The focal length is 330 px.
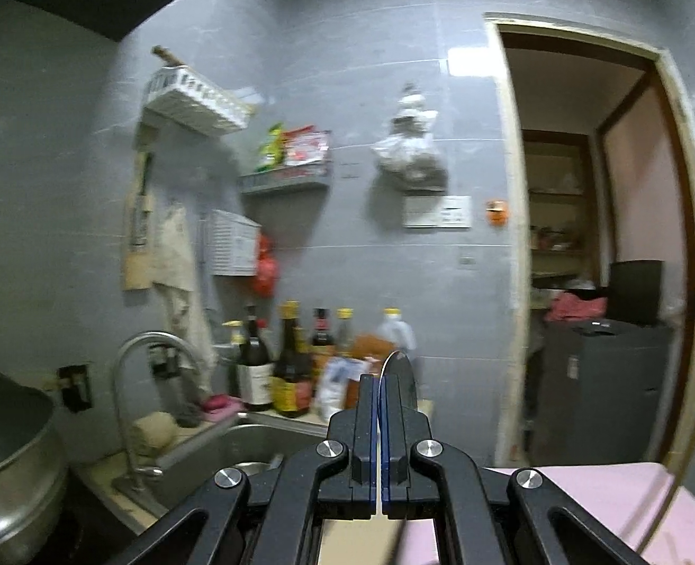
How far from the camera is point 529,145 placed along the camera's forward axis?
1.828 meters

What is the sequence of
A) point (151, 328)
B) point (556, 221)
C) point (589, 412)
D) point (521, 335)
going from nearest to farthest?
point (151, 328) < point (521, 335) < point (589, 412) < point (556, 221)

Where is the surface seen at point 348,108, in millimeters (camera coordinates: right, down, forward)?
(-6, -532, 893)

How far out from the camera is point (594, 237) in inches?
63.72

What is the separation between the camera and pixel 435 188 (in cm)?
79.3

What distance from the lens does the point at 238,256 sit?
2.601 ft

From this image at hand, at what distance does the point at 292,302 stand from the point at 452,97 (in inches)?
29.56

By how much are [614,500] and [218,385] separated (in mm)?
896

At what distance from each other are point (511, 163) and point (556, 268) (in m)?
1.404

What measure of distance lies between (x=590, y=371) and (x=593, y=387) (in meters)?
0.069

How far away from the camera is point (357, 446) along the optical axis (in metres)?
0.082

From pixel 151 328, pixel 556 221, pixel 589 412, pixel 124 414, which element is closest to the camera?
pixel 124 414

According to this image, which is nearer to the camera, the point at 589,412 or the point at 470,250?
the point at 470,250

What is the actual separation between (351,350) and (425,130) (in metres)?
0.603

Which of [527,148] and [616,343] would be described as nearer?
[616,343]

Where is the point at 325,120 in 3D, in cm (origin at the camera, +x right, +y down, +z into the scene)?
(-7.6, -49.9, 91.7)

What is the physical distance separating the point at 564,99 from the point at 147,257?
2398 mm

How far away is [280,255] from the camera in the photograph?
37.93 inches

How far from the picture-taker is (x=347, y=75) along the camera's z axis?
2.934ft

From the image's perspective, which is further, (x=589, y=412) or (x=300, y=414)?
(x=589, y=412)

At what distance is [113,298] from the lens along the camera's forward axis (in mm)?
507

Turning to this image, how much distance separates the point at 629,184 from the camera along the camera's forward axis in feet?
4.001

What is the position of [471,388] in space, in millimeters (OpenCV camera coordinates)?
(330, 281, 789)
